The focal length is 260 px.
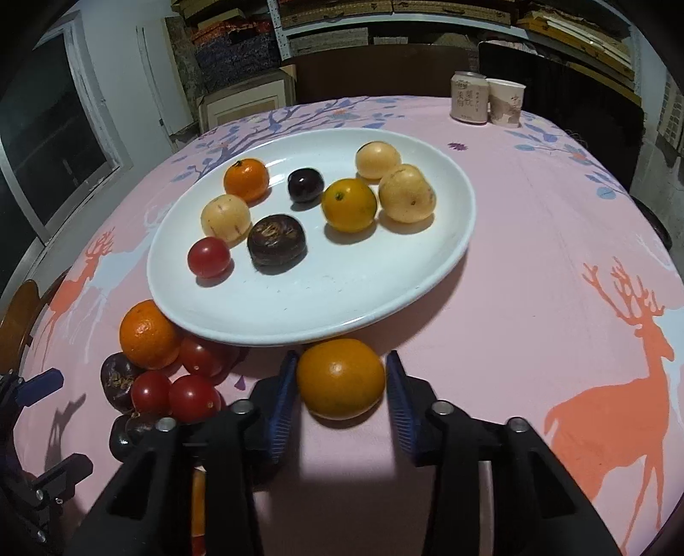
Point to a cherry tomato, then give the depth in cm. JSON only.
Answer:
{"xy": [208, 257], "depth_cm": 16.1}

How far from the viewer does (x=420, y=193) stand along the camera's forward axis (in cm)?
15.4

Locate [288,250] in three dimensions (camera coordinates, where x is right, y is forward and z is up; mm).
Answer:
(-35, 162, 26)

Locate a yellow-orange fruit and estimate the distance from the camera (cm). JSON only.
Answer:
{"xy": [341, 379], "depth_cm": 9.8}

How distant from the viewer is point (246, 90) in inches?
40.46

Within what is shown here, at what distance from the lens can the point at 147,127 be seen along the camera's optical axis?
2.975ft

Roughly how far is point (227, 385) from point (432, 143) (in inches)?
13.40

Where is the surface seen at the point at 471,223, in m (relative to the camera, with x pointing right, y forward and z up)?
(0.073, 0.135, 0.039)

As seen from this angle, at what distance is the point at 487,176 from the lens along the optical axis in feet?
0.744

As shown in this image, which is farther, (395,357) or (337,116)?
(337,116)

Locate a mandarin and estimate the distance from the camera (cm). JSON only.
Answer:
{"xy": [247, 180], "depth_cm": 20.8}

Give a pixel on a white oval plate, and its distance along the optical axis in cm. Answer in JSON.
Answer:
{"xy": [342, 295], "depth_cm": 15.1}

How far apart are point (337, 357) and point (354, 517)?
77mm

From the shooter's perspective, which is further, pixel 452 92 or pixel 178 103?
pixel 178 103

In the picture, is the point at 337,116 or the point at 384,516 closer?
the point at 384,516

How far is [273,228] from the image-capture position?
0.539ft

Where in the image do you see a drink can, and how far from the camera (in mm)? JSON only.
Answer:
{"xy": [469, 99], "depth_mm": 300}

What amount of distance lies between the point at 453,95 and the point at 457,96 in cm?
1.1

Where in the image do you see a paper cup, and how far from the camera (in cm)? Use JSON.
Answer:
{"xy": [507, 103], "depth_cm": 28.5}

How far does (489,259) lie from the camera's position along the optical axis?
6.36 inches

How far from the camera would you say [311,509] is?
0.296 ft

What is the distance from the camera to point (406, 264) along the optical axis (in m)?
0.157

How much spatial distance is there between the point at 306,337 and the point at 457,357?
0.260 ft
